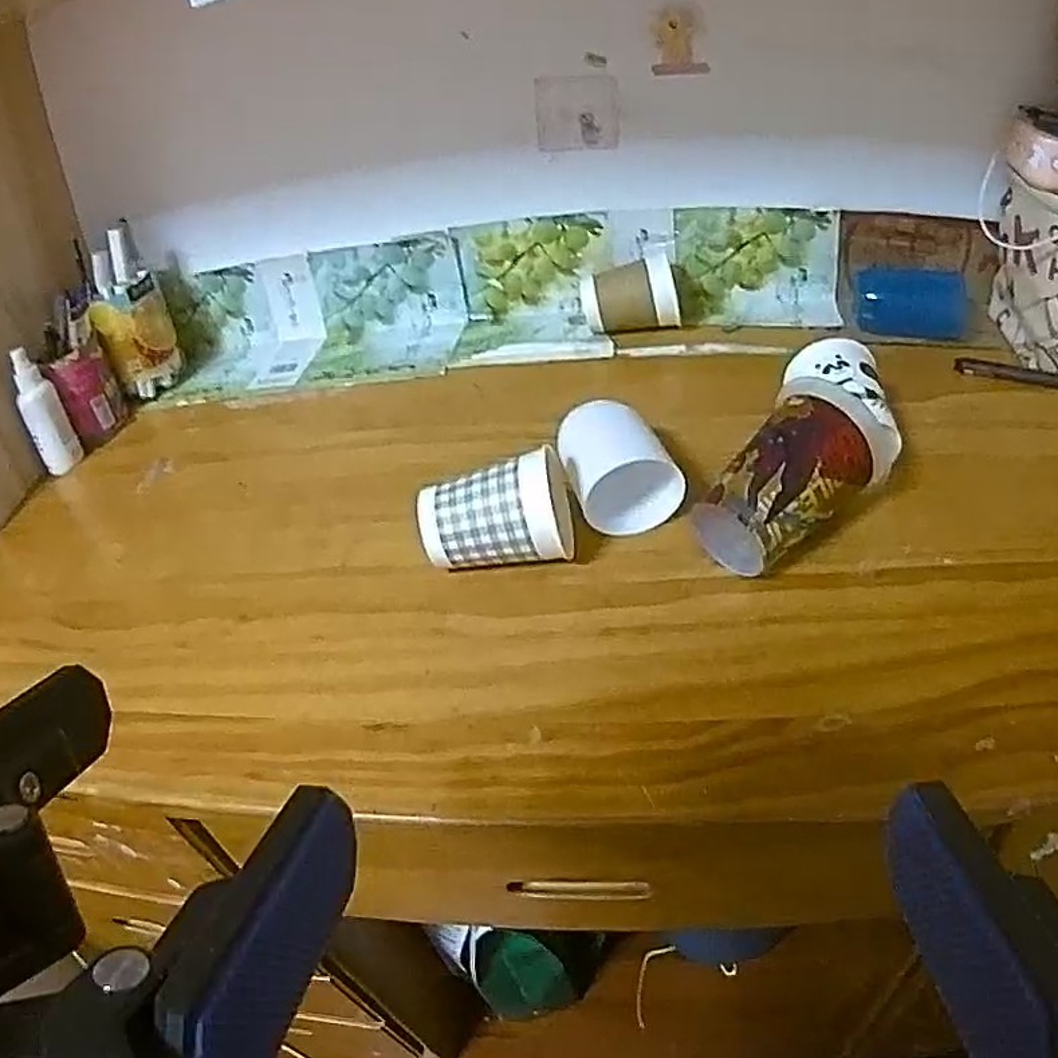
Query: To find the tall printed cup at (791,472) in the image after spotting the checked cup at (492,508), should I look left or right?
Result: right
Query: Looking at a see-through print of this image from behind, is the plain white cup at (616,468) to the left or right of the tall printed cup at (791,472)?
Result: right
